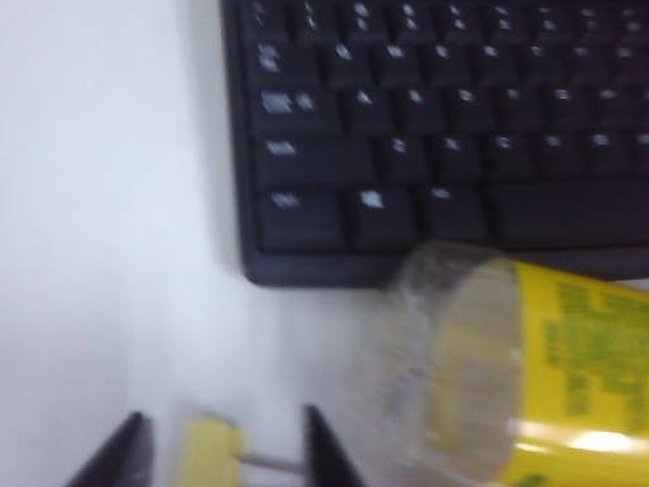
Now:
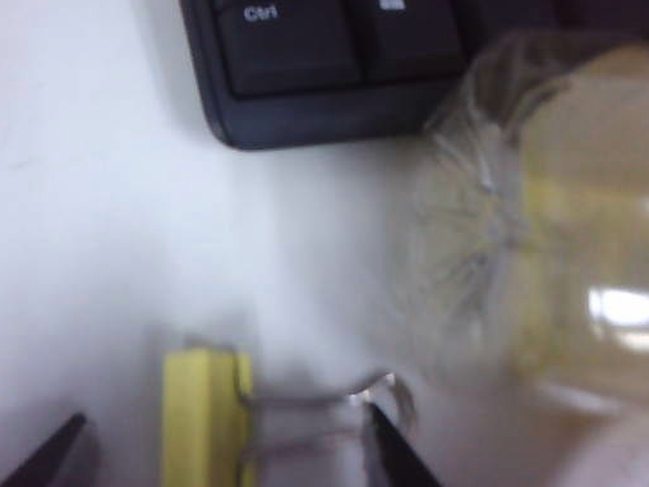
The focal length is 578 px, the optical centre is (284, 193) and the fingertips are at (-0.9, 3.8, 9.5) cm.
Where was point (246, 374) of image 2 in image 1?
[241, 442]
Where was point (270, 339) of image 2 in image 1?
[261, 420]
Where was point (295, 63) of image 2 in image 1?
[303, 233]
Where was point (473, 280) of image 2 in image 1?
[399, 394]
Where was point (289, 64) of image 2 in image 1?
[299, 234]
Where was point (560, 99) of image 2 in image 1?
[452, 287]
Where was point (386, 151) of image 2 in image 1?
[360, 297]
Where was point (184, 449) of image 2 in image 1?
[194, 484]
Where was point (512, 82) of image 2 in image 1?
[425, 273]
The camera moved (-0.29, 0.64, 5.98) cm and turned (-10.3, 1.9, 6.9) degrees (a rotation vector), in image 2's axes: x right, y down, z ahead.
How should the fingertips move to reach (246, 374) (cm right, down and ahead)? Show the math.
Same point in image 1: (241, 442)
Lens distortion: small
Without the rotation = (241, 442) rotated by (10.3, -1.9, -6.9) degrees = (247, 331)
Disparity in y = 331 - 374 = -43 px
Pixels from centre = 331 - 193 = 138 px
Depth = (focal length * move down - pixels from centre * move ahead) / disparity = (578 * 0.64 - 138 * 5.98) / (-43) = (369.92 - 825.24) / (-43) = -455.32 / (-43) = 10.6 cm
Right of the camera = (x - centre x) * depth / focal length = (246 - 284) * 10.6 / 578 = -0.7 cm
Down from the camera = (y - centre y) * depth / focal length = (374 - 193) * 10.6 / 578 = 3.3 cm
Offset = (right, down, depth) - fingertips = (-0.7, 3.3, 10.6) - (-0.9, 3.8, 9.5) = (0.2, -0.5, 1.1) cm
Would closing now pinch that exact spot? maybe
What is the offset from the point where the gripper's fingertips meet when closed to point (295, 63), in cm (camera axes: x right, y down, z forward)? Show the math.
Same point in image 1: (303, 233)
Lens distortion: small
Without the rotation = (303, 233) rotated by (10.3, -1.9, -6.9) degrees = (282, 128)
Disparity in y = 128 - 63 = 65 px
Pixels from centre = 128 - 193 = -65 px
Depth = (focal length * move down - pixels from centre * move ahead) / disparity = (578 * 0.64 - (-65) * 5.98) / 65 = (369.92 - (-388.7)) / 65 = 758.62 / 65 = 11.7 cm
Right of the camera = (x - centre x) * depth / focal length = (295 - 284) * 11.7 / 578 = 0.2 cm
Down from the camera = (y - centre y) * depth / focal length = (63 - 193) * 11.7 / 578 = -2.6 cm
Offset = (right, down, depth) - fingertips = (0.2, -2.6, 11.7) - (-0.9, 3.8, 9.5) = (1.1, -6.4, 2.2) cm
Would closing now pinch that exact spot? no
